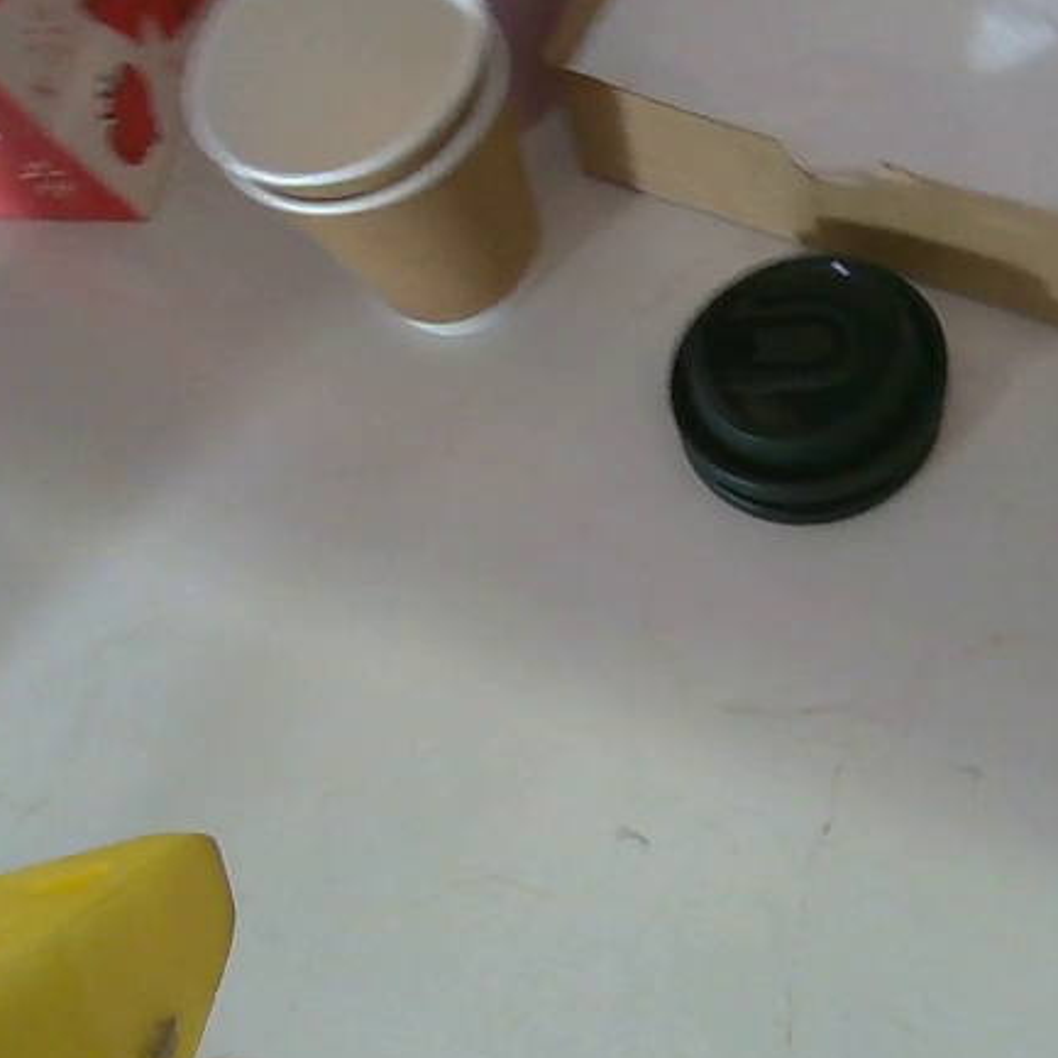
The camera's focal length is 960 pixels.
If I poke the left side of the black lid, as seen in the image, does it move closer to the unlidded tan cup at <389, 152>?
=> no
Wedging a spacer between the black lid and the unlidded tan cup at <389, 152>, should it be placed just right or left of the unlidded tan cup at <389, 152> in the image?
=> right
